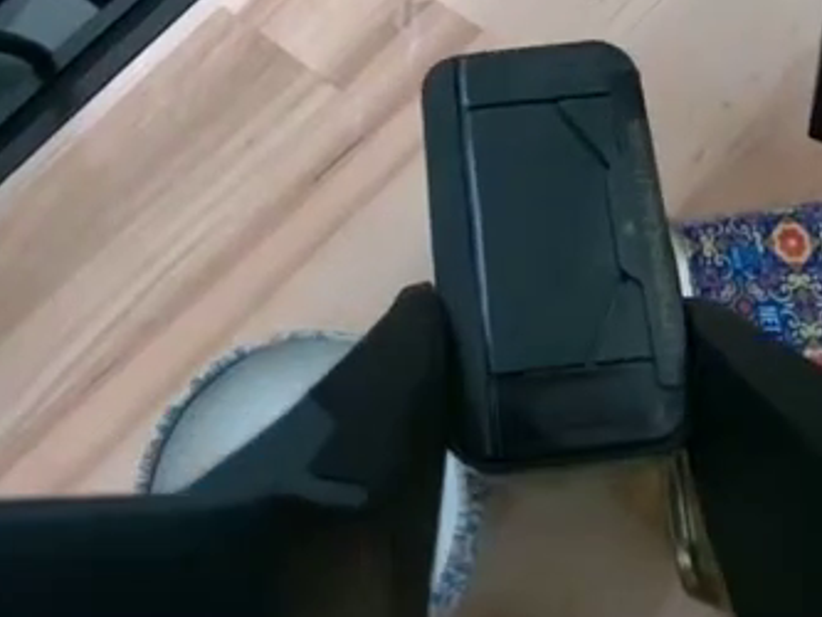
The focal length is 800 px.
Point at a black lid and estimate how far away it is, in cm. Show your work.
Location: (546, 238)
Endpoints: (533, 49), (576, 461)
Size in the image = sqrt((576 - 533)^2 + (461 - 49)^2) = 414 px
Actual size ≈ 5.5 cm
Depth = focal length * actual size / size in the image = 800 * 5.5 / 414 = 10.6 cm
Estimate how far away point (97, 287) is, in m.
0.190
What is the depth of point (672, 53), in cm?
20.8
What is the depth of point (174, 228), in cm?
19.5
